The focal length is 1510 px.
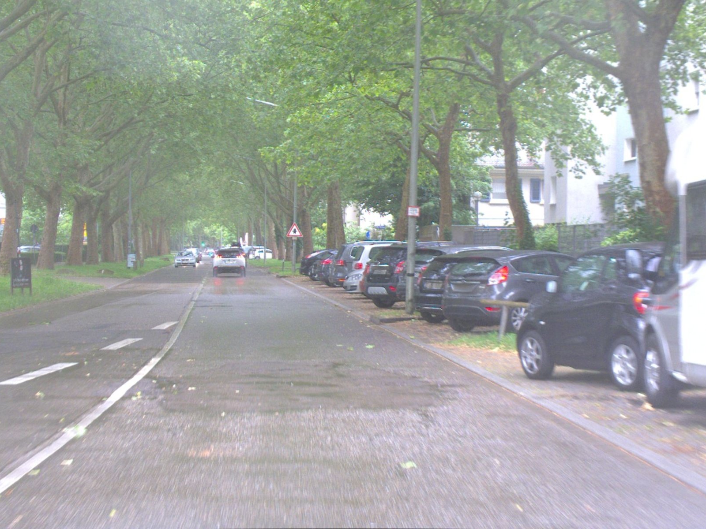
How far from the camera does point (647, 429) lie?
12.9 metres

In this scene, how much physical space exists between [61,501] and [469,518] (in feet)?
8.19

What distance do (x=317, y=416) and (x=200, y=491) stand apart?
4597 mm

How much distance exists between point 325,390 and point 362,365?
4.05 meters

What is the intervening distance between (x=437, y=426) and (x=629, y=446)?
6.50 feet

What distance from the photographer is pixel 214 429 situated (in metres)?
13.1

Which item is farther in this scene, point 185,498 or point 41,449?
point 41,449

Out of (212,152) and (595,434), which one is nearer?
(595,434)

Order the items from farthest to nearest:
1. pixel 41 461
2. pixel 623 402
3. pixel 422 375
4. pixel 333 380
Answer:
pixel 422 375 > pixel 333 380 > pixel 623 402 > pixel 41 461

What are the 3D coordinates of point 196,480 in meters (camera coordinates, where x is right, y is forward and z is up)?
(-1.04, 10.04, -1.42)

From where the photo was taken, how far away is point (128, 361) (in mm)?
20956

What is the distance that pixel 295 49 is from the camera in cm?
4067

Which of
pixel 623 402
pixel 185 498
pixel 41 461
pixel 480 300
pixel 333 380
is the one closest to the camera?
pixel 185 498

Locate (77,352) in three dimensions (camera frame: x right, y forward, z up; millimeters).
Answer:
(-4191, 22958, -1340)

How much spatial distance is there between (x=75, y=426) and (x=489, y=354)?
31.4 feet

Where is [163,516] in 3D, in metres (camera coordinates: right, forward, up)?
(-1.09, 8.74, -1.45)

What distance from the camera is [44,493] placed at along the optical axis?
9.39 meters

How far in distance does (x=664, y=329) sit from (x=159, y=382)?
6104mm

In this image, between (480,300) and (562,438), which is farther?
(480,300)

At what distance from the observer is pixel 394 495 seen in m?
9.58

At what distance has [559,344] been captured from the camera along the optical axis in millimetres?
17128

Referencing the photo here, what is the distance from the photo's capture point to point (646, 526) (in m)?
8.51

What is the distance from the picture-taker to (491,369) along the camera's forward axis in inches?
766
